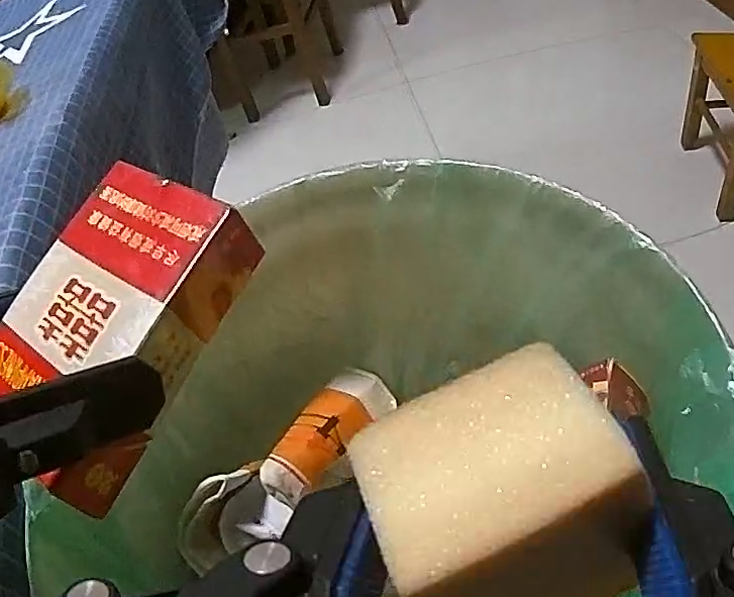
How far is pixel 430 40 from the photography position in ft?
5.46

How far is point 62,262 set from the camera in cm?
17.9

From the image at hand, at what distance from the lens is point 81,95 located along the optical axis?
0.38m

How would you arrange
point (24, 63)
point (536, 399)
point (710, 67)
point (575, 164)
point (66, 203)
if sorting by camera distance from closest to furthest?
point (536, 399)
point (66, 203)
point (24, 63)
point (710, 67)
point (575, 164)

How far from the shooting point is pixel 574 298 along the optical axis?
21.6cm

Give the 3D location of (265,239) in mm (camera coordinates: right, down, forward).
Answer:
(-42, -23, 250)

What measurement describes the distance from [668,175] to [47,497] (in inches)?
47.57

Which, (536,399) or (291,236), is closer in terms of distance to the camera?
(536,399)

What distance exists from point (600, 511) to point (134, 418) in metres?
0.11

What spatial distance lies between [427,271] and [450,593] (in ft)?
0.59

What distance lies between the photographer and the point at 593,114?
1291mm

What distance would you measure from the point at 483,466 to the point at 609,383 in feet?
0.43

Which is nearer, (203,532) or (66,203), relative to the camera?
(203,532)

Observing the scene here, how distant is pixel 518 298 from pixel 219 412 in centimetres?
13.4

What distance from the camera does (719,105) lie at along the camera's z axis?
1071 millimetres

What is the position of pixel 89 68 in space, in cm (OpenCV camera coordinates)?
(-21.2, -16.2, 40.1)

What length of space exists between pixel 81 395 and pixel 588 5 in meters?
1.88

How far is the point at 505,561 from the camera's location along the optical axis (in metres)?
0.08

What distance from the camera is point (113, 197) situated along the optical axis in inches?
7.59

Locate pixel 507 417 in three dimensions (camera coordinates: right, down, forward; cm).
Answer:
(2.2, 1.9, 9.6)

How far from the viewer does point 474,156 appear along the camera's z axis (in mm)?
1286

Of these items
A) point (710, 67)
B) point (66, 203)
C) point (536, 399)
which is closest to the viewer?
point (536, 399)

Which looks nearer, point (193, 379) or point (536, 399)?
point (536, 399)
